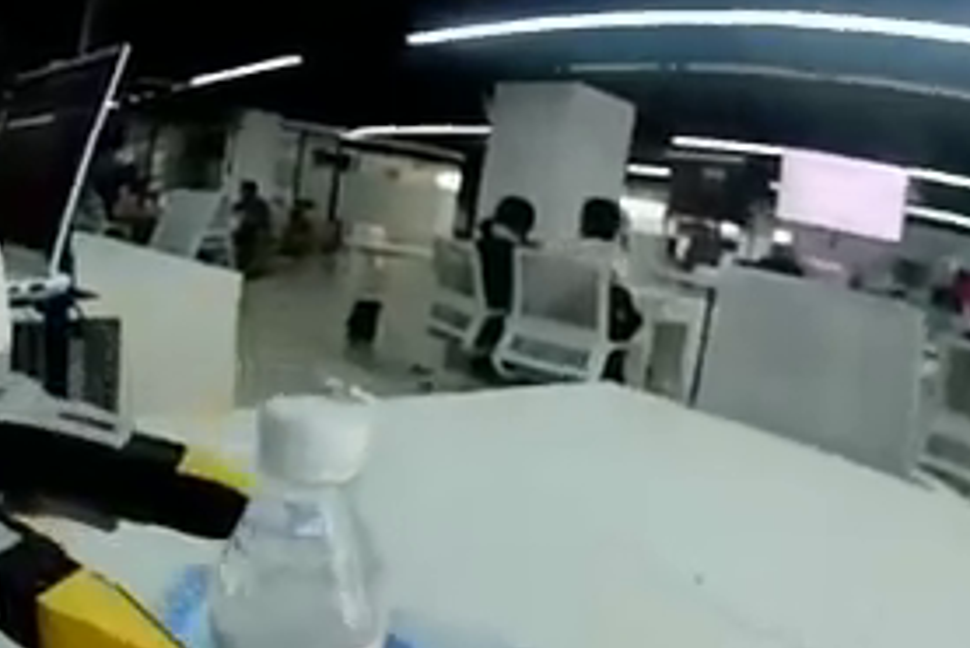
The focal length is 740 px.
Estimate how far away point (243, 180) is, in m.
4.984
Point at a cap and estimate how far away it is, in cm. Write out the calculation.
Position in the image: (313, 443)
Edge pixels: (260, 441), (369, 441)
Size in pixels = 369 - 260 = 109 px
Actual size ≈ 3.1 cm
Distance from the camera = focal length * actual size / size in pixels = 740 * 3.1 / 109 = 21.0 cm
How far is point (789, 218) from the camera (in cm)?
300.4
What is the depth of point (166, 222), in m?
2.789
